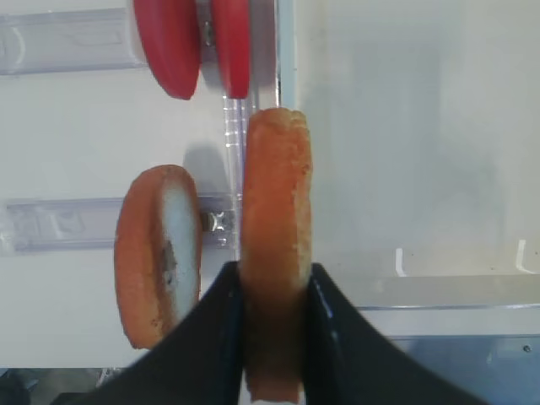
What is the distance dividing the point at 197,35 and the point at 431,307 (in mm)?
216

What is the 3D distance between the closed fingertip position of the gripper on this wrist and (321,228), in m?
0.154

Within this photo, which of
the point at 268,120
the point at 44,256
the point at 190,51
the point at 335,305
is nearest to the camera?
the point at 335,305

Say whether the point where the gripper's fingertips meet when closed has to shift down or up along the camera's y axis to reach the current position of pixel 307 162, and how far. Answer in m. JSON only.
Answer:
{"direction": "up", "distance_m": 0.033}

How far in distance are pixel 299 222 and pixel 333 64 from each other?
0.564ft

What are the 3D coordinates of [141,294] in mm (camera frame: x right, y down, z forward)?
(-55, 47, 178)

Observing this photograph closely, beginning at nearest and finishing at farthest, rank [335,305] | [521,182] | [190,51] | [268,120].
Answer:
[335,305] → [268,120] → [190,51] → [521,182]

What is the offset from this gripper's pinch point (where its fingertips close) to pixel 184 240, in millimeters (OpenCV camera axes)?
(-47, 2, 100)

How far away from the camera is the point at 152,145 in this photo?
264 millimetres

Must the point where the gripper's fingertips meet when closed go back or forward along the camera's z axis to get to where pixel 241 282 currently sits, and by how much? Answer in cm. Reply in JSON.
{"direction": "back", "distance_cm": 2.1}

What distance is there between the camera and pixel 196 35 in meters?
0.224

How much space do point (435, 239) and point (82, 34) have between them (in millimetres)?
254

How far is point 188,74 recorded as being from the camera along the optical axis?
20.0 cm

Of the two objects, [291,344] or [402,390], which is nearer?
[402,390]

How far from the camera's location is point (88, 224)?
0.912ft

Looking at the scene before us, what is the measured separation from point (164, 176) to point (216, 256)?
95mm

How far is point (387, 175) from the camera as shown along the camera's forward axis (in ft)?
0.854

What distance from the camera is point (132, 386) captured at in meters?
0.061

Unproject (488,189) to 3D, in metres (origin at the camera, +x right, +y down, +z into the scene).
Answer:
(0.135, 0.004, 0.258)

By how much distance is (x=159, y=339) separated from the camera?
188mm

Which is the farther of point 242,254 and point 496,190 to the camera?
point 496,190

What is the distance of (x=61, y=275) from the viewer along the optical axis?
28.8 centimetres

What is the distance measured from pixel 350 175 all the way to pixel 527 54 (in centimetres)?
12.0

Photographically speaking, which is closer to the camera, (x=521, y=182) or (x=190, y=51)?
(x=190, y=51)

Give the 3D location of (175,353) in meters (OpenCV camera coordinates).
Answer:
(-0.016, 0.029, 0.072)

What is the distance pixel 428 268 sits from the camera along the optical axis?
0.900 feet

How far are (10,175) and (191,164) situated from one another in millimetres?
120
